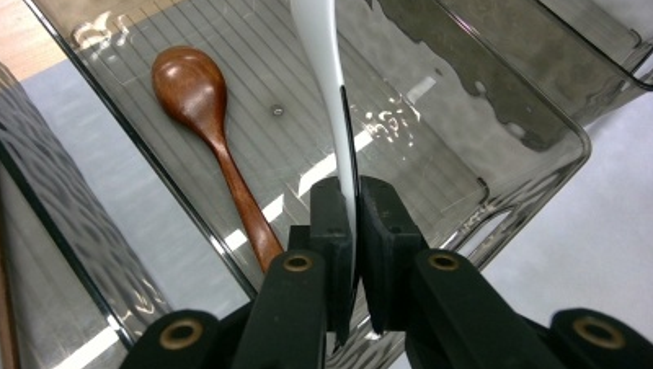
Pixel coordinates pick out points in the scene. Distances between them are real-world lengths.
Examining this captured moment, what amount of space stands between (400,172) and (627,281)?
15.7cm

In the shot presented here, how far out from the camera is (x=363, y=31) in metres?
0.235

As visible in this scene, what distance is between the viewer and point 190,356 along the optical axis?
0.051 m

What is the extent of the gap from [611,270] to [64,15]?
0.377 metres

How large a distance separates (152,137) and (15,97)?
0.225ft

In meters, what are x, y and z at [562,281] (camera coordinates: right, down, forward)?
(0.144, 0.059, 0.217)

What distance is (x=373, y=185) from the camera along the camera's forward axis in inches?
3.99

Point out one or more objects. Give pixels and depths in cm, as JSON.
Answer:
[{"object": "brown wooden spoon", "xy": [217, 136], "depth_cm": 21.0}, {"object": "white spoon", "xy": [328, 75], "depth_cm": 9.6}]

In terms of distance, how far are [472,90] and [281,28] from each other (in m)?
0.136

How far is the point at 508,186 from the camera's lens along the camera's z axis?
0.213 meters

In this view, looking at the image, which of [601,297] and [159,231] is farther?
[601,297]

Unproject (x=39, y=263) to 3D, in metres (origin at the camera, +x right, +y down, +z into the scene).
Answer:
(-0.150, 0.041, 0.181)

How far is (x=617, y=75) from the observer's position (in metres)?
0.176

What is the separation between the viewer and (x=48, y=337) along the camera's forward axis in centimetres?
17.2

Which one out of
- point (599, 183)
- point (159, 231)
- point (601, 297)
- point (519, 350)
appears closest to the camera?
point (519, 350)

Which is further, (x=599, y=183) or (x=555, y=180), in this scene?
(x=599, y=183)

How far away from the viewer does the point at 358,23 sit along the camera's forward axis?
0.771 feet

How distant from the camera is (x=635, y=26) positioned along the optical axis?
286mm
